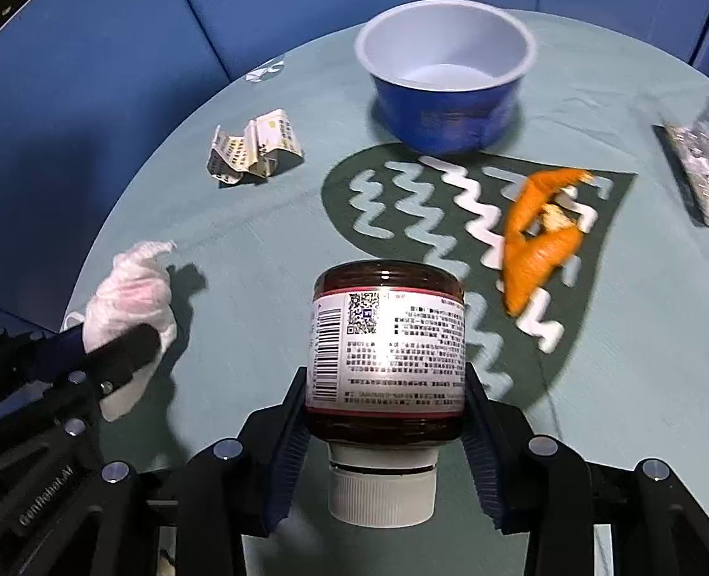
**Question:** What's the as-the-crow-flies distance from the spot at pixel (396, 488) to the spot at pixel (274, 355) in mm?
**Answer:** 92

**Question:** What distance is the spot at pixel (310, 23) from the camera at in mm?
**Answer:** 277

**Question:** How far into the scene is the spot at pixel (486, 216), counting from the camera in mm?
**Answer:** 168

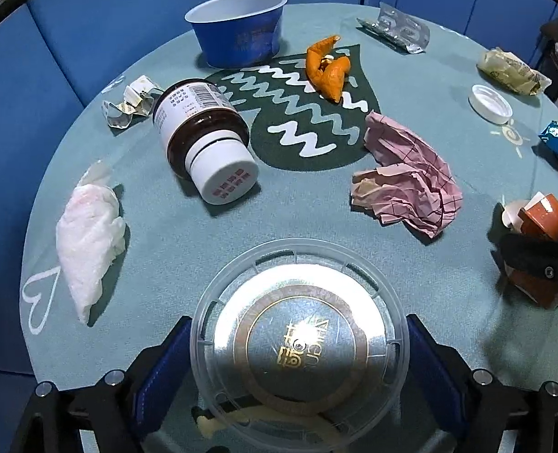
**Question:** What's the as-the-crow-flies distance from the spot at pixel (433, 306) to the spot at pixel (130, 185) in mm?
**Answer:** 184

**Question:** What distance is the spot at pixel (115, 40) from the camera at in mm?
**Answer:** 243

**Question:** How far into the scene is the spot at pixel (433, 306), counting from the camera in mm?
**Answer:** 111

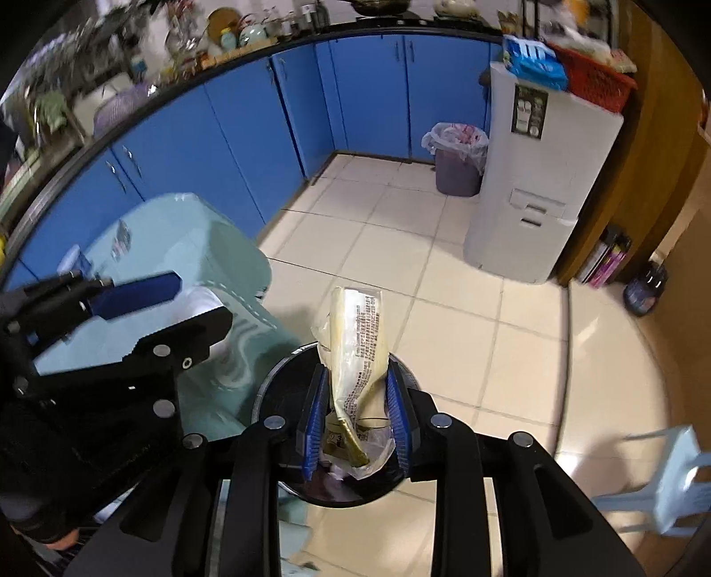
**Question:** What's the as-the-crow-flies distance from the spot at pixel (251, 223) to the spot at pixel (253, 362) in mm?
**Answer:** 831

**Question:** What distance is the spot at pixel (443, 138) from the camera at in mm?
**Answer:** 965

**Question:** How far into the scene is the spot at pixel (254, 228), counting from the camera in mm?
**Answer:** 1079

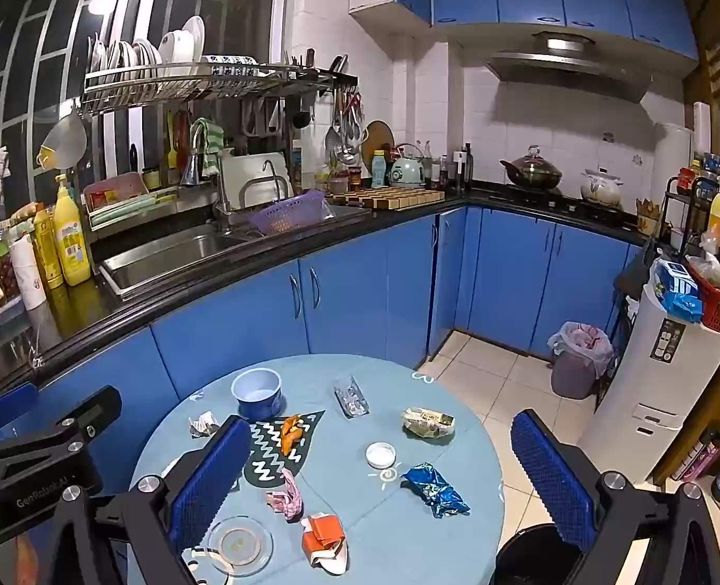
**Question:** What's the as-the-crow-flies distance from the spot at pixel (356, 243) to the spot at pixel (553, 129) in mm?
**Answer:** 1543

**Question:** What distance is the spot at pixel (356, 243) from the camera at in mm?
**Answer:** 904

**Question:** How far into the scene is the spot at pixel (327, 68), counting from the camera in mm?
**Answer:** 1245

